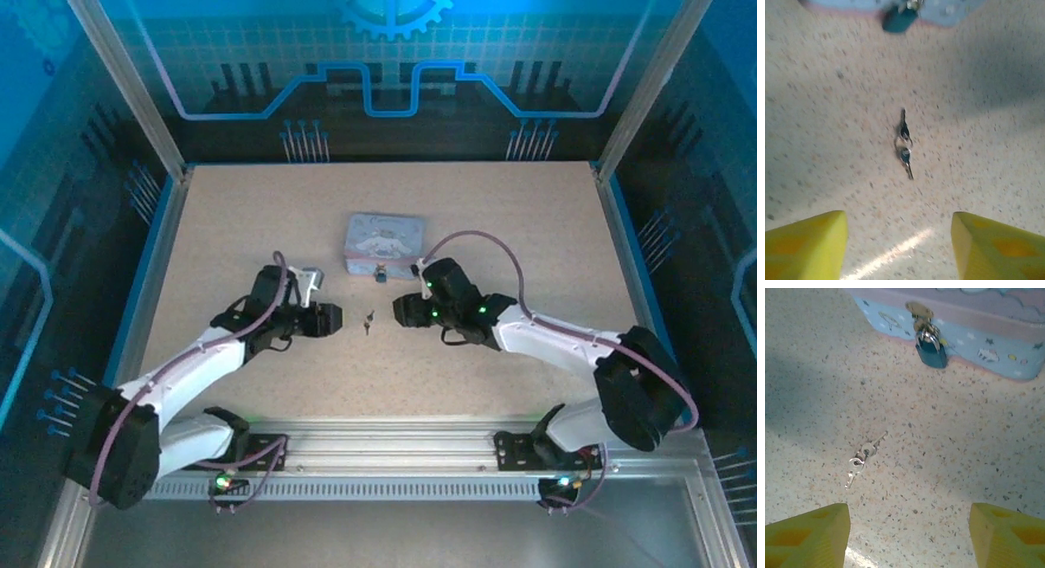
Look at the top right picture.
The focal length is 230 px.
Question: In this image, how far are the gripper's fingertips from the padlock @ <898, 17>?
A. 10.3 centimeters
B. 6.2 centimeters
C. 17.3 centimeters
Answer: C

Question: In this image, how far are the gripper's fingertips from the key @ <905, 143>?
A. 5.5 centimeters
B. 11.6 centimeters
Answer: B

